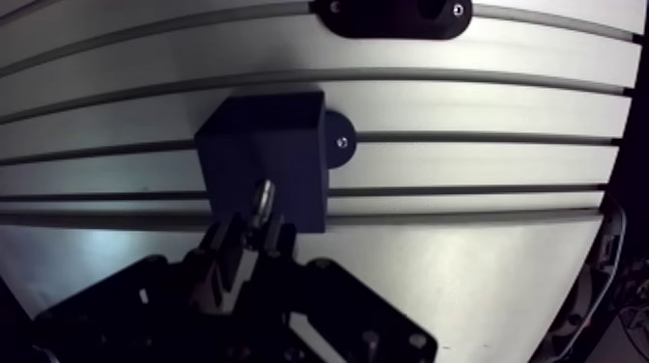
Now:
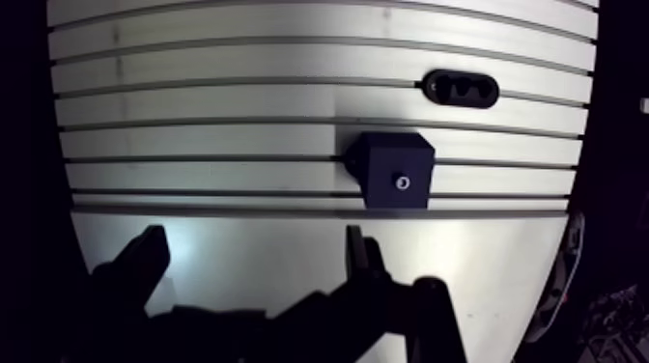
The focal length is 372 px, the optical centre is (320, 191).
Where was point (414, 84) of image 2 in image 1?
[308, 7]
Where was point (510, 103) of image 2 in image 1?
[499, 29]
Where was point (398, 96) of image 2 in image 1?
[280, 31]
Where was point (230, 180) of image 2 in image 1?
[83, 182]
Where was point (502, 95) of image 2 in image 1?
[480, 14]
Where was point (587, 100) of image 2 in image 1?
[640, 30]
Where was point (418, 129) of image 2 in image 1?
[323, 86]
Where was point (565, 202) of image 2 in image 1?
[599, 195]
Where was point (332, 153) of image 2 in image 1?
[188, 136]
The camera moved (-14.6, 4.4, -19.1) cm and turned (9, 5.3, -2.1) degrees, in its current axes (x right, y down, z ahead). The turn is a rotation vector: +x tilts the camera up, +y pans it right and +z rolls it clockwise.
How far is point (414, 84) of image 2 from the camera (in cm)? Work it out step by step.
Match in image 1: (308, 7)
Lens distortion: too large to triangulate
Depth by eye ≈ 44.3 cm
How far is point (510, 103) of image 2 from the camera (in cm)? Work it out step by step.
Match in image 1: (499, 29)
Lens distortion: too large to triangulate
Depth by eye ≈ 44.4 cm
